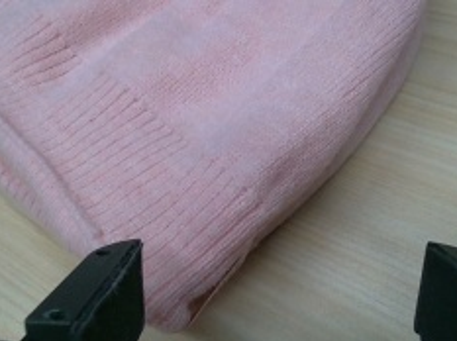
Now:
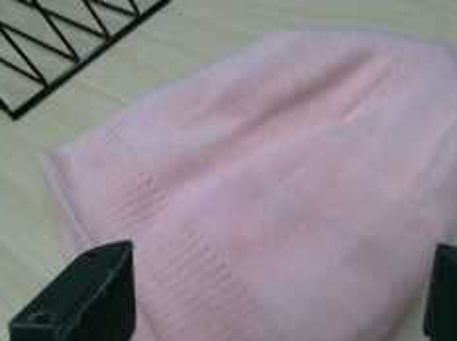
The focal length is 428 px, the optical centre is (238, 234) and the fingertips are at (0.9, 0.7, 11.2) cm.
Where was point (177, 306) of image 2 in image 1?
[91, 154]
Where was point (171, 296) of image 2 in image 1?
[84, 146]
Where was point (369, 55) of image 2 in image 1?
out of view
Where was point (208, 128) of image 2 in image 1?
out of view
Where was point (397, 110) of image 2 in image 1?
out of view
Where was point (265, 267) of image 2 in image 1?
[196, 105]
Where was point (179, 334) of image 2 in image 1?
[93, 181]
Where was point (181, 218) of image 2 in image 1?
[94, 66]
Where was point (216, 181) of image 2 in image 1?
[135, 22]
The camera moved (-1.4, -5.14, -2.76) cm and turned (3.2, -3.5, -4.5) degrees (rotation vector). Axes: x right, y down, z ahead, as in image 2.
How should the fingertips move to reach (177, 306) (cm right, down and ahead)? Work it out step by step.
Match in image 1: (91, 154)
Lens distortion: small
With the camera's turn undone = (91, 154) rotated by (-3.2, 3.5, 4.5) degrees = (126, 170)
Disparity in y = 170 − 306 = -136 px
Pixels from centre = 170 − 234 = -64 px
Depth = (focal length × move down − pixels from centre × move ahead) / disparity = (428 × (-5.14) − (-64) × (-2.76)) / (-136) = (-2199.92 − 176.64) / (-136) = -2376.56 / (-136) = 17.5 cm
Right of the camera = (x − centre x) × depth / focal length = (177 − 238) × 17.5 / 428 = -2.5 cm
Down from the camera = (y − centre y) × depth / focal length = (306 − 234) × 17.5 / 428 = 2.9 cm
From the fingertips = (right, down, depth) − fingertips = (-2.5, 2.9, 17.5) − (0.9, 0.7, 11.2) = (-3.4, 2.2, 6.3) cm
Is that point where the fingertips would close? no
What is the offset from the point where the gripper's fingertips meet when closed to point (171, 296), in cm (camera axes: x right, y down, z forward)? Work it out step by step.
Match in image 1: (84, 146)
Lens distortion: small
With the camera's turn undone = (84, 146) rotated by (-3.2, 3.5, 4.5) degrees = (121, 162)
Disparity in y = 162 − 296 = -134 px
Pixels from centre = 162 − 234 = -72 px
Depth = (focal length × move down − pixels from centre × move ahead) / disparity = (428 × (-5.14) − (-72) × (-2.76)) / (-134) = (-2199.92 − 198.72) / (-134) = -2398.64 / (-134) = 17.9 cm
Right of the camera = (x − centre x) × depth / focal length = (171 − 238) × 17.9 / 428 = -2.8 cm
Down from the camera = (y − centre y) × depth / focal length = (296 − 234) × 17.9 / 428 = 2.6 cm
From the fingertips = (right, down, depth) − fingertips = (-2.8, 2.6, 17.9) − (0.9, 0.7, 11.2) = (-3.7, 1.9, 6.7) cm
Is that point where the fingertips would close? no
